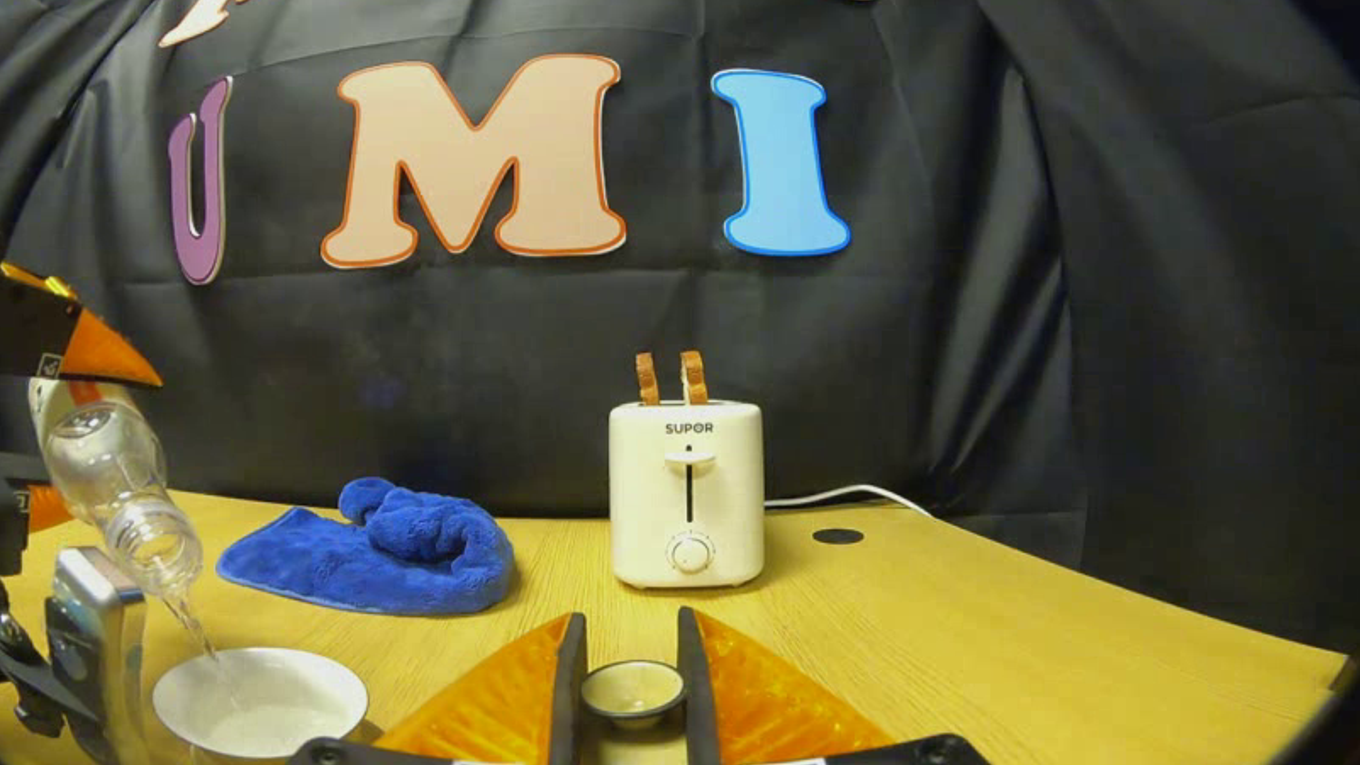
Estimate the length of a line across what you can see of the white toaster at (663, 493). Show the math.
Physical size ≈ 13.6 cm
Edges: (609, 493), (763, 493)
Size in pixels = 763 - 609 = 154 px
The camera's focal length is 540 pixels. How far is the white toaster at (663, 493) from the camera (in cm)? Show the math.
Depth = focal length * physical size / size in pixels = 540 * 13.6 / 154 = 47.7 cm
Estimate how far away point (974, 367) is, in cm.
61.9
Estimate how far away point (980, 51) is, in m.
0.604
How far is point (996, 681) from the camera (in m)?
0.231
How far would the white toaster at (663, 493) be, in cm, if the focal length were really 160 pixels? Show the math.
Depth = focal length * physical size / size in pixels = 160 * 13.6 / 154 = 14.1 cm
